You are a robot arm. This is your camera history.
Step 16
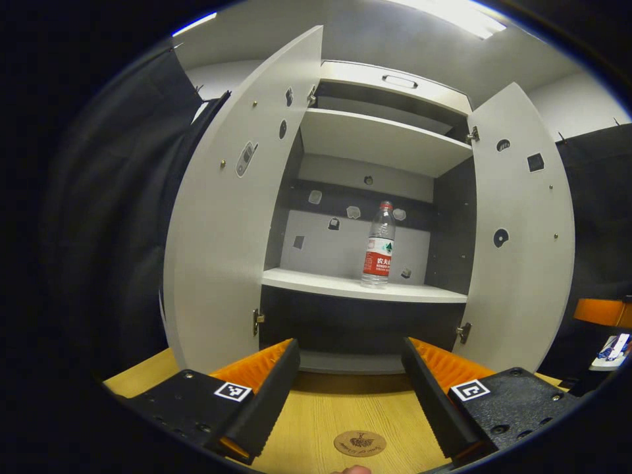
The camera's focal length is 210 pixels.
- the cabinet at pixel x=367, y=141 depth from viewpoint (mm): 543
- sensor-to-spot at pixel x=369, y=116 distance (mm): 447
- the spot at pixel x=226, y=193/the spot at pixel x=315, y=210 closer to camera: spot at pixel x=226, y=193
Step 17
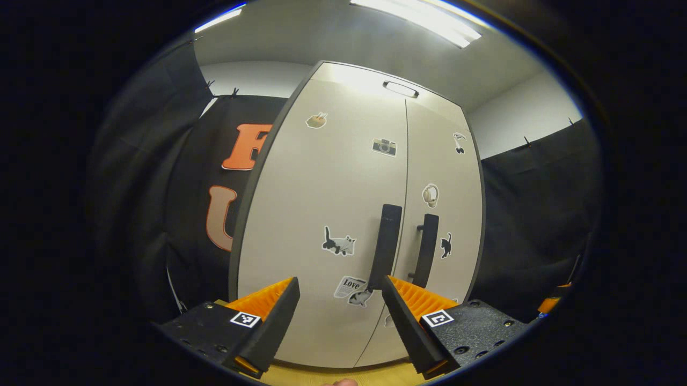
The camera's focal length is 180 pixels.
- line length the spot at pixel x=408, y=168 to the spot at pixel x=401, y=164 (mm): 17
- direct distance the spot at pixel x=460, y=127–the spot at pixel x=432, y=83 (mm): 1447
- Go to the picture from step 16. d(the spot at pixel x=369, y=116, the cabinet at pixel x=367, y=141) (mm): 103
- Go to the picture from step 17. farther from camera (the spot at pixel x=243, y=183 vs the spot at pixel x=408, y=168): spot at pixel x=243, y=183
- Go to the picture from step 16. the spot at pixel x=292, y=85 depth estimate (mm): 295
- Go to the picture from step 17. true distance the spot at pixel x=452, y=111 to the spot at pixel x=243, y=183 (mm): 894
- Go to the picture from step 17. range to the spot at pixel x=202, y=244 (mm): 585
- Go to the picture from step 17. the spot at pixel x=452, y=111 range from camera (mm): 416
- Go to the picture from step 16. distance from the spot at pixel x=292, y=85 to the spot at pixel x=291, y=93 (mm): 20
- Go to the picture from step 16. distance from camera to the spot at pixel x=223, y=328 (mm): 232
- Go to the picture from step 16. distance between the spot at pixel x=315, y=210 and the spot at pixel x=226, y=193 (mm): 472
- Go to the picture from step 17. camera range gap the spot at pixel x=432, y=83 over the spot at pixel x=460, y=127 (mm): 821
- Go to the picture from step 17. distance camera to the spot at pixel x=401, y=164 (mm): 310
